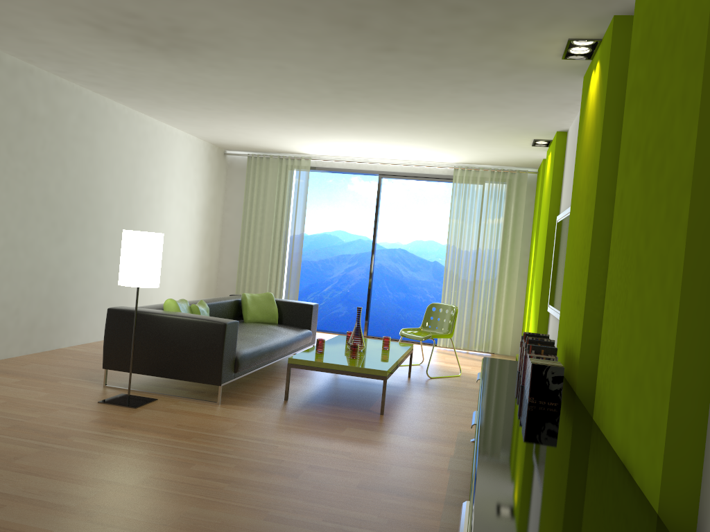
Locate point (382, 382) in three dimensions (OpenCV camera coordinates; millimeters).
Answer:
(267, 1139, 5992)

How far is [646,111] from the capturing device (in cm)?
233

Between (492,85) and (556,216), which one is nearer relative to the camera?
(492,85)

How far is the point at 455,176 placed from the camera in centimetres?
873

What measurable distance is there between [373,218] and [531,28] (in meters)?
11.7

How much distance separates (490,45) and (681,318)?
272cm

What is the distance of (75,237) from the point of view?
6259mm

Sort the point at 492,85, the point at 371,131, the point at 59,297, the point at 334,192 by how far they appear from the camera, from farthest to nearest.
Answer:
the point at 334,192 → the point at 371,131 → the point at 59,297 → the point at 492,85

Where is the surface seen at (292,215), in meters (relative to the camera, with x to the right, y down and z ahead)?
(-0.94, -0.75, 9.22)

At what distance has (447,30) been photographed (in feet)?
12.3

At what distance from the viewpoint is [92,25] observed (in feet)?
14.0

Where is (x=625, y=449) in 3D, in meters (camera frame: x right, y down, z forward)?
(0.94, 0.64, 2.14)

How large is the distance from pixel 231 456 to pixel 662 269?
2559 mm

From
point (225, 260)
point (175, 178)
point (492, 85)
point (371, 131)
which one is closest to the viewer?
point (492, 85)

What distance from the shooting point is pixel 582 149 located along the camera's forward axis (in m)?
4.05

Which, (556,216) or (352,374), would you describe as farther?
(556,216)

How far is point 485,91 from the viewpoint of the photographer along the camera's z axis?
4.97 metres

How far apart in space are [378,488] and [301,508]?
1.65 feet

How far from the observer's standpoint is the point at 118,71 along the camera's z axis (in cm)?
543

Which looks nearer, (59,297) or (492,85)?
(492,85)

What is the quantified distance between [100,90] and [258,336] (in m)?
2.99

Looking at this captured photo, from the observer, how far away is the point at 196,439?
377 centimetres

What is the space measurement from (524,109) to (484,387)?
3.06m
